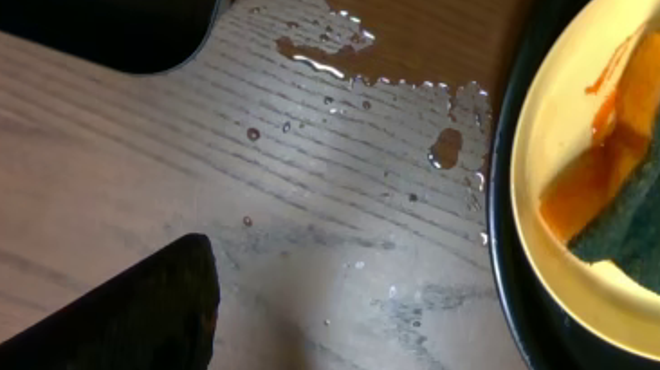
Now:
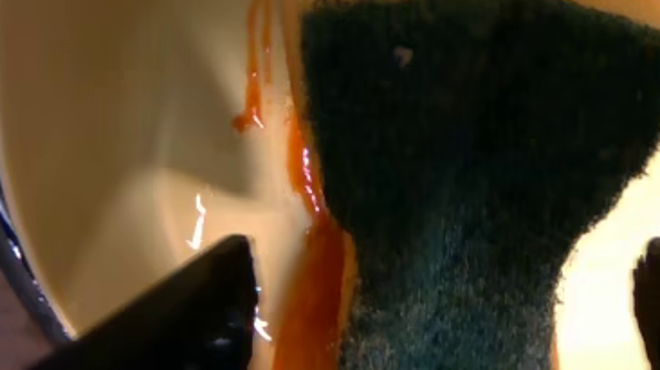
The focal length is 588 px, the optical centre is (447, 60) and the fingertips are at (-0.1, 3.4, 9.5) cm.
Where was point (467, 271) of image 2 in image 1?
out of view
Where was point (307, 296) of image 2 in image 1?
[583, 175]
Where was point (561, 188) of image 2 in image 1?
out of view
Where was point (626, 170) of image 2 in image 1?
out of view
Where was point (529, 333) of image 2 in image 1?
out of view
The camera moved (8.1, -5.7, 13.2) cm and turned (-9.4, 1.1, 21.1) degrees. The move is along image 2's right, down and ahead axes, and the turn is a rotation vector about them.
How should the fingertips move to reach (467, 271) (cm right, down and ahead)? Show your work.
Match in image 1: out of view, so can't triangulate
Depth by eye ≈ 7.8 cm
Right of the camera = (x - centre x) × depth / focal length = (467 - 447) × 7.8 / 588 = 0.3 cm
Down from the camera = (y - centre y) × depth / focal length = (271 - 60) × 7.8 / 588 = 2.8 cm
From the fingertips = (right, down, depth) - fingertips = (0.3, 2.8, 7.8) - (-0.1, 3.4, 9.5) = (0.4, -0.6, -1.7) cm
Between the fingers? maybe
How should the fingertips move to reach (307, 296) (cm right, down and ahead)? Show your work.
Match in image 1: (583, 175)
Lens distortion: small
Corrected for the turn = (583, 175) rotated by (9.4, -1.1, -21.1) degrees = (584, 26)
Parallax in x = 584 - 307 = 277 px
Pixels from centre = 584 - 447 = 137 px
Depth = (focal length × move right - pixels from centre × move ahead) / parallax = (588 × 8.1 - 137 × 13.2) / 277 = (4762.8 - 1808.4) / 277 = 2954.4 / 277 = 10.7 cm
Right of the camera = (x - centre x) × depth / focal length = (307 - 447) × 10.7 / 588 = -2.5 cm
Down from the camera = (y - centre y) × depth / focal length = (296 - 60) × 10.7 / 588 = 4.3 cm
From the fingertips = (right, down, depth) - fingertips = (-2.5, 4.3, 10.7) - (-0.1, 3.4, 9.5) = (-2.4, 0.9, 1.2) cm
Between the fingers? maybe
